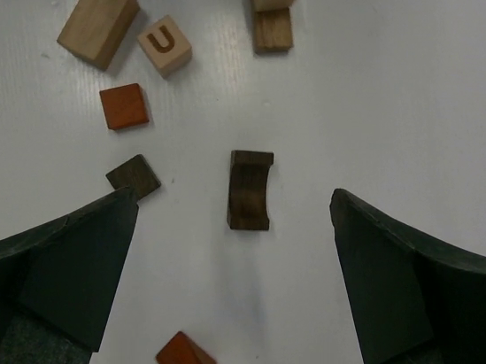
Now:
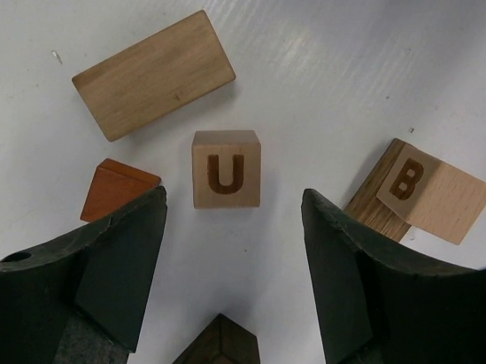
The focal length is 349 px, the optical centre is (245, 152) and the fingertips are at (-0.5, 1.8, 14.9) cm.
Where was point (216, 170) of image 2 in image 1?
[156, 42]
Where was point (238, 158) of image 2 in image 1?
[163, 28]
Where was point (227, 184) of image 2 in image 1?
[166, 45]
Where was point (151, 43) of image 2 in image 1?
[84, 0]
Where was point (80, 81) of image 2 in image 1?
[60, 39]
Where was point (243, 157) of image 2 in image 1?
[165, 25]
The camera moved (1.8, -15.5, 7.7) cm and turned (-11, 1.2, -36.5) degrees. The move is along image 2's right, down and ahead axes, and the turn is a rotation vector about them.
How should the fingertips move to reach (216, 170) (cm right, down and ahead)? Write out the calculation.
Match in image 1: (156, 42)
Lens distortion: small
Without the rotation = (156, 42) rotated by (11, -1.2, 36.5) degrees = (253, -72)
Shift in y = -72 - 170 = -242 px
Pixels from centre = -72 - 152 = -224 px
Depth = (focal length * move down - pixels from centre * move ahead) / shift = (349 * (-15.5) - (-224) * 7.7) / (-242) = (-5409.5 - (-1724.8)) / (-242) = -3684.7 / (-242) = 15.2 cm
Right of the camera = (x - centre x) * depth / focal length = (216 - 245) * 15.2 / 349 = -1.3 cm
Down from the camera = (y - centre y) * depth / focal length = (170 - 152) * 15.2 / 349 = 0.8 cm
Offset = (right, down, depth) - fingertips = (-1.3, 0.8, 15.2) - (-0.5, 1.8, 14.9) = (-0.8, -1.0, 0.3) cm
Would the fingertips close on that exact spot? maybe
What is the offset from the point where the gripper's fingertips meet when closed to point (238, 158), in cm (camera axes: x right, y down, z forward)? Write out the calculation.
Match in image 1: (163, 28)
Lens distortion: small
Without the rotation = (163, 28) rotated by (11, -1.2, 36.5) degrees = (269, -81)
Shift in y = -81 - 158 = -239 px
Pixels from centre = -81 - 152 = -233 px
Depth = (focal length * move down - pixels from centre * move ahead) / shift = (349 * (-15.5) - (-233) * 7.7) / (-239) = (-5409.5 - (-1794.1)) / (-239) = -3615.4 / (-239) = 15.1 cm
Right of the camera = (x - centre x) * depth / focal length = (238 - 245) * 15.1 / 349 = -0.3 cm
Down from the camera = (y - centre y) * depth / focal length = (158 - 152) * 15.1 / 349 = 0.3 cm
Offset = (right, down, depth) - fingertips = (-0.3, 0.3, 15.1) - (-0.5, 1.8, 14.9) = (0.2, -1.5, 0.2) cm
Would the fingertips close on that exact spot? maybe
